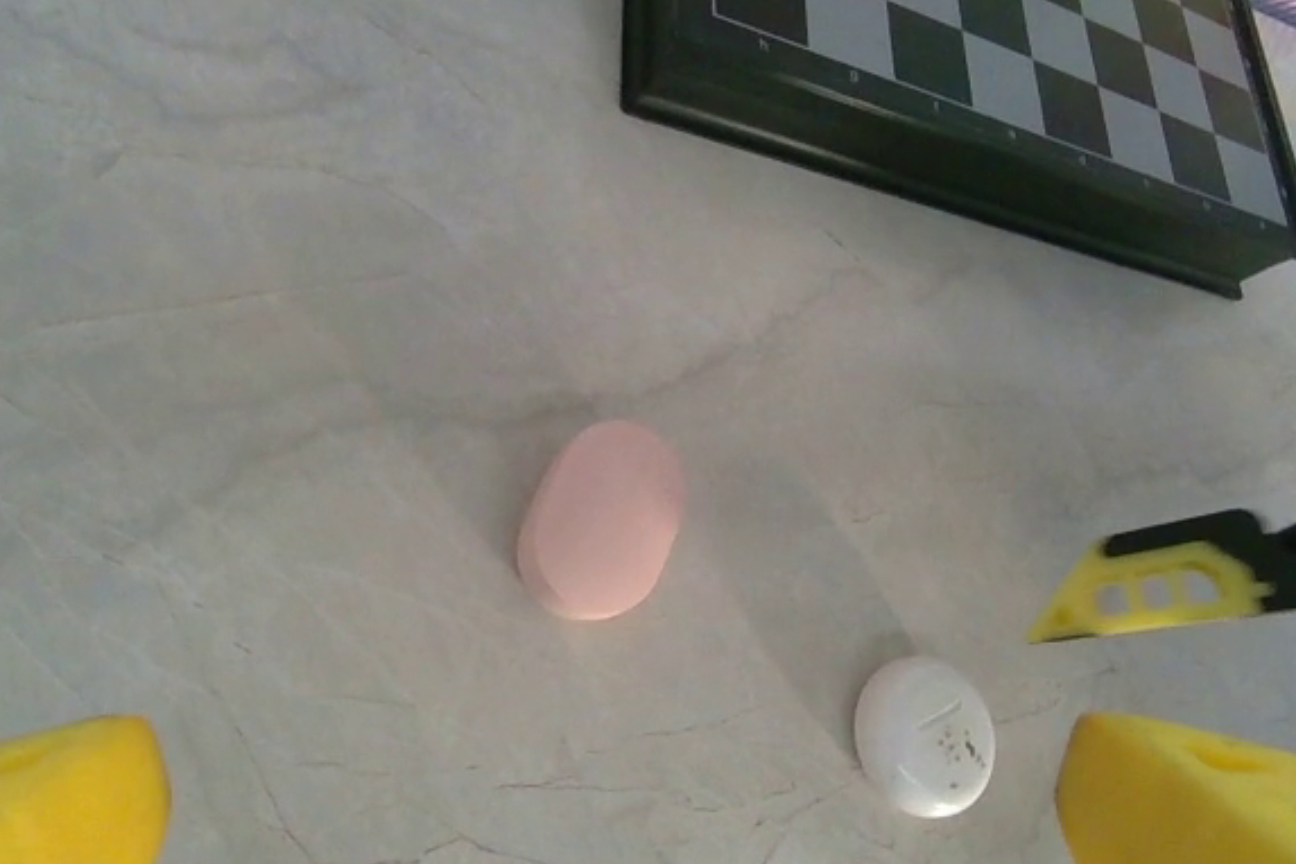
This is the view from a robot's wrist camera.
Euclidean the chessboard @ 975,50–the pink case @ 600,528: 270 mm
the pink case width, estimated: 42 mm
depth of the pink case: 252 mm
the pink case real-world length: 61 mm
